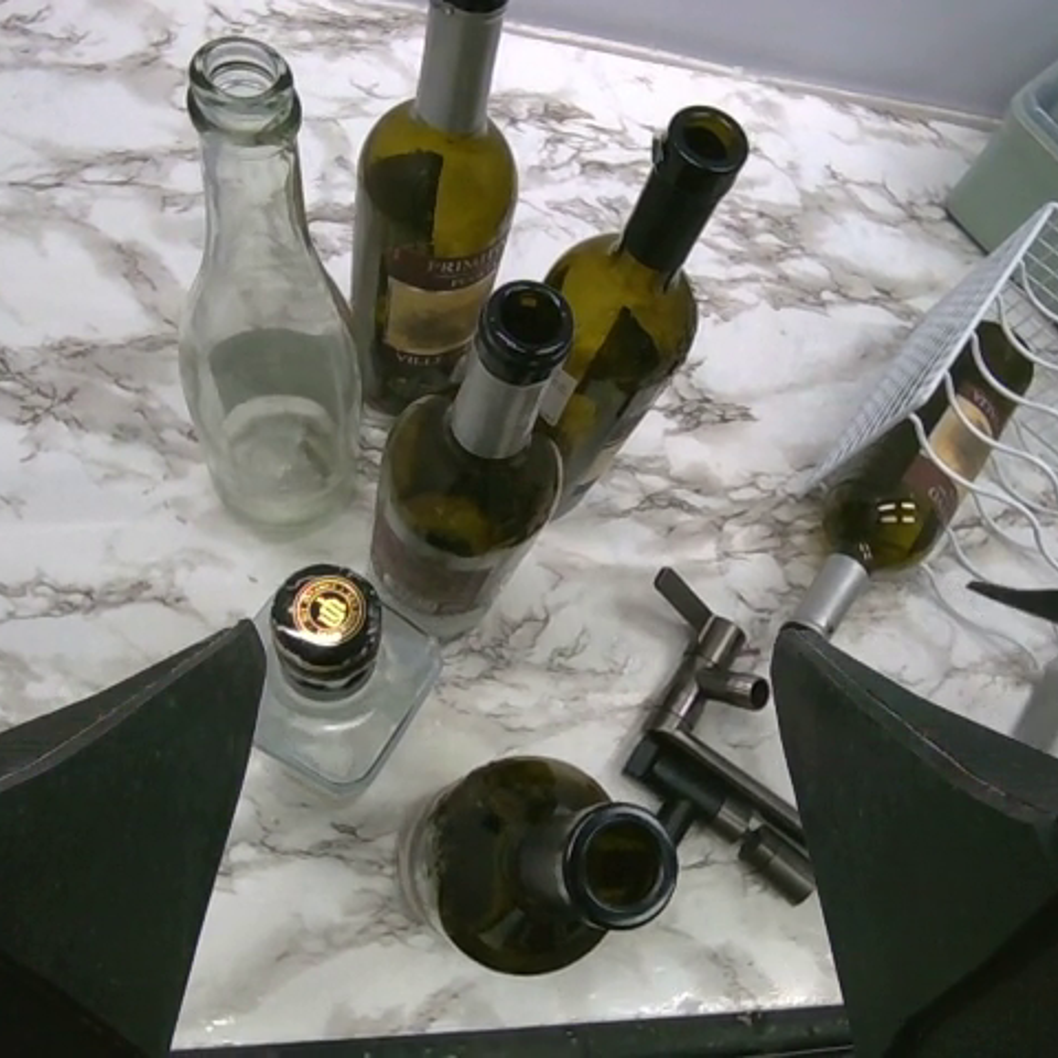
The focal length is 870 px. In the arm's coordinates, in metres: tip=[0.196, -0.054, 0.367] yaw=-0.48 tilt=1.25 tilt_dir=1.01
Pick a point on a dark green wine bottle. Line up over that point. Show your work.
Dark green wine bottle: at (521, 860)
Spot straight below the gripper: (385, 803)
Gap right in the image ≈ 0.028 m
Gap up in the image ≈ -0.033 m
Image right, in the arm's axes = (cos(yaw), sin(yaw)) = (cos(-0.48), sin(-0.48)) = (0.887, -0.462)
Image up, in the arm's axes = (-sin(yaw), cos(yaw)) = (0.462, 0.887)
Move = gap right × image right + gap up × image up = 0.028 × (0.887, -0.462) + (-0.033) × (0.462, 0.887) = (0.010, -0.042) m
New position = tip + move = (0.196, -0.054) + (0.010, -0.042) = (0.206, -0.096) m
Length of the move = √(0.010² + (-0.042)²) = 0.043 m
Already lined up (within 0.02 m)? 0.043 ≥ 0.02, so no
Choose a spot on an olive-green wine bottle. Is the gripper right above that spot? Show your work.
Olive-green wine bottle: at (439, 177)
Spot straight below the gripper: (385, 803)
Gap right in the image ≈ -0.006 m (as if seen from straight overhead; perspective puts the point's pixel right of the landing spot)
Gap up in the image ≈ 0.246 m
Image right, in the arm's axes = (cos(yaw), sin(yaw)) = (cos(-0.48), sin(-0.48)) = (0.887, -0.462)
Image up, in the arm's axes = (-sin(yaw), cos(yaw)) = (0.462, 0.887)
Move = gap right × image right + gap up × image up = -0.006 × (0.887, -0.462) + 0.246 × (0.462, 0.887) = (0.108, 0.221) m
New position = tip + move = (0.196, -0.054) + (0.108, 0.221) = (0.304, 0.167) m
Length of the move = √(0.108² + 0.221²) = 0.246 m
Lined up (within 0.02 m)? 0.246 ≥ 0.02, so no
